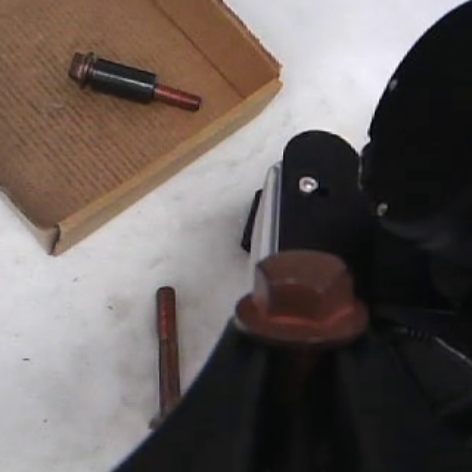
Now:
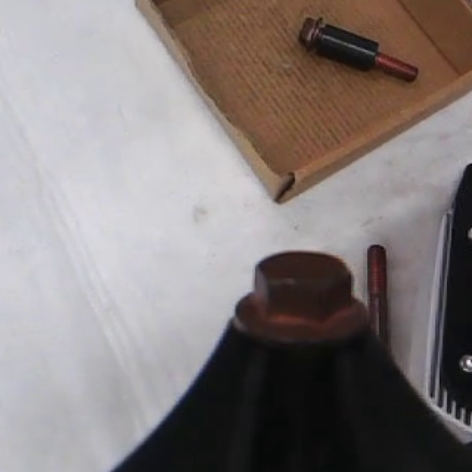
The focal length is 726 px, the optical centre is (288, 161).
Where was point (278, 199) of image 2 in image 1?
[52, 252]
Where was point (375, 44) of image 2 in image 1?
[153, 76]
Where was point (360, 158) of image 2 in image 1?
[144, 196]
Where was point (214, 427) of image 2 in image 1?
on the gripper
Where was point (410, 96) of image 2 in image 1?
[195, 126]
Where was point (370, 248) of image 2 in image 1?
[159, 291]
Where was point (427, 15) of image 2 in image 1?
[206, 42]
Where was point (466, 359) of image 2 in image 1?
hidden
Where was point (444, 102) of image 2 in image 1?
[226, 130]
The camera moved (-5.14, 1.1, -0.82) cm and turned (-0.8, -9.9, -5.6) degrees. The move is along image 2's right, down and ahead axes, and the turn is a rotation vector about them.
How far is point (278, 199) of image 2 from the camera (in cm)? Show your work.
Match in image 1: (52, 252)
Lens distortion: small
With the camera's turn undone = (52, 252) rotated by (0.8, 9.9, 5.6) degrees = (178, 222)
Disparity in x = 178 - 278 = -100 px
Pixels from centre = 178 - 288 = -110 px
Depth = (focal length × move right - pixels from centre × move ahead) / disparity = (726 × (-5.14) - (-110) × (-0.82)) / (-100) = (-3731.64 - 90.2) / (-100) = -3821.84 / (-100) = 38.2 cm
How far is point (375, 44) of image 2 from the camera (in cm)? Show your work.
Match in image 1: (153, 76)
Lens distortion: small
With the camera's turn undone = (153, 76) rotated by (0.8, 9.9, 5.6) degrees = (289, 61)
Disparity in x = 289 - 375 = -86 px
Pixels from centre = 289 - 288 = 1 px
Depth = (focal length × move right - pixels from centre × move ahead) / disparity = (726 × (-5.14) - 1 × (-0.82)) / (-86) = (-3731.64 - (-0.82)) / (-86) = -3730.82 / (-86) = 43.4 cm
